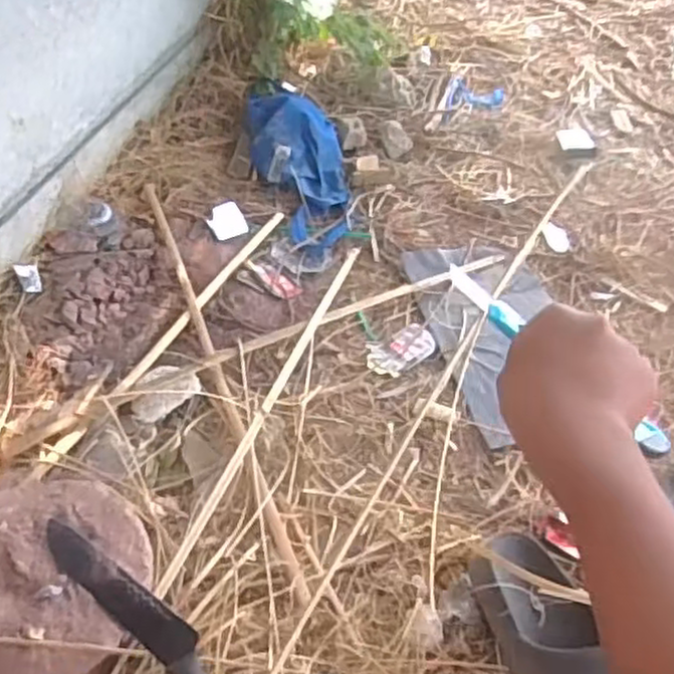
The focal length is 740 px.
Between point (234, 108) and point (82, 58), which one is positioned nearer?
point (82, 58)

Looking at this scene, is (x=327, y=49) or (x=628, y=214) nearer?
(x=628, y=214)

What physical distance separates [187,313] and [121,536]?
0.415 m

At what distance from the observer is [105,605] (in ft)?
2.411

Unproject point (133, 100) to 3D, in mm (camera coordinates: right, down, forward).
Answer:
(-380, -440, 1332)

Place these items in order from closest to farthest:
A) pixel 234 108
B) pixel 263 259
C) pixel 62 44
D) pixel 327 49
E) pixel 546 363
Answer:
pixel 546 363 → pixel 62 44 → pixel 263 259 → pixel 234 108 → pixel 327 49

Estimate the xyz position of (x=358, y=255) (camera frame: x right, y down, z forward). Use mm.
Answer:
(34, -136, 1226)

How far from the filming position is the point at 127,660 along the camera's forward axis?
744 millimetres

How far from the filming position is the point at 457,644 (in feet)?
2.653

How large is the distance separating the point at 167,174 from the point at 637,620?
115.6 centimetres

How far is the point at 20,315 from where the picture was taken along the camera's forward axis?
106.4 centimetres

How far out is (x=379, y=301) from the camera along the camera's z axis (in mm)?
1166

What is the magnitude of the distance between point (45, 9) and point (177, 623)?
2.723 feet

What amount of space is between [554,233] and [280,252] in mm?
463

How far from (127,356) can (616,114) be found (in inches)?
43.98

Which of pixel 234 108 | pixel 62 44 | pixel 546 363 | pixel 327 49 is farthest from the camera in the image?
pixel 327 49

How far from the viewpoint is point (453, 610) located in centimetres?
83.8

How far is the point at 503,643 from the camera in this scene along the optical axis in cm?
79.3

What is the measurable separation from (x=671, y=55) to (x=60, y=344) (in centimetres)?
148.8

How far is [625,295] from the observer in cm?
117.4

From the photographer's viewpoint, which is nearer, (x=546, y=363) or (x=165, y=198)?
(x=546, y=363)

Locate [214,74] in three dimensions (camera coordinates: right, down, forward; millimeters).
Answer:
(-251, -537, 1472)

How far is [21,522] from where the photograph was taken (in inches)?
29.73
